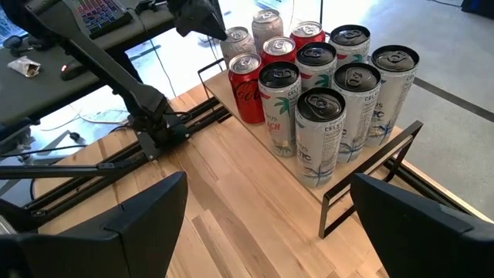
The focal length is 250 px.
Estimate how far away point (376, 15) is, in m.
2.505
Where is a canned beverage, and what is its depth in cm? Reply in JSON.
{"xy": [280, 87], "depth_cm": 31.4}
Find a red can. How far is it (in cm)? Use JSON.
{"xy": [244, 69], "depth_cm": 40.4}
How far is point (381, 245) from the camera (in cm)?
8.7
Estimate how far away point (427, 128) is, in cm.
159.4
